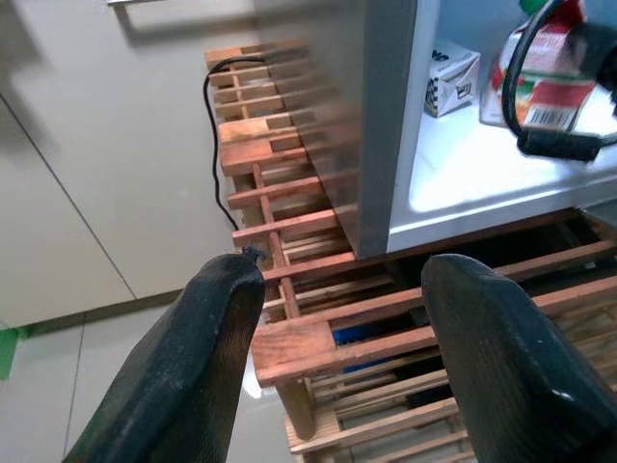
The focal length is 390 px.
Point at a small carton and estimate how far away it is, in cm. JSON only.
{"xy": [455, 65], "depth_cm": 31.8}
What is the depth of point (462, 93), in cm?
33.3
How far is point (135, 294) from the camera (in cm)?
86.8
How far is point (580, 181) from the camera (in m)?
0.289
